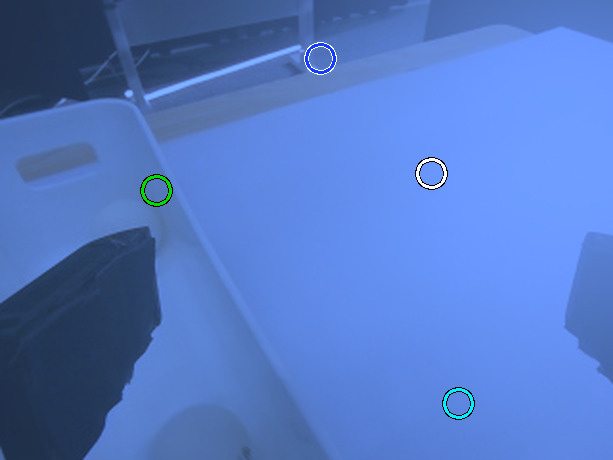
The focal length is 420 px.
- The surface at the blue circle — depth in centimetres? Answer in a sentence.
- The surface at the blue circle sits 203.7 centimetres from the camera.
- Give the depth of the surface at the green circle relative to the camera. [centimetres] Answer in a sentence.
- In camera coordinates, the surface at the green circle has a depth of 26.2 centimetres.
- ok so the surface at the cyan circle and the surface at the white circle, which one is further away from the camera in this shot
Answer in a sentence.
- Comparing how far the surface at the cyan circle and the surface at the white circle are from the camera, the farther is the surface at the white circle.
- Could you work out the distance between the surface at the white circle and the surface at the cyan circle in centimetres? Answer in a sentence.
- The 3D distance between the surface at the white circle and the surface at the cyan circle comes to 19.4 centimetres.
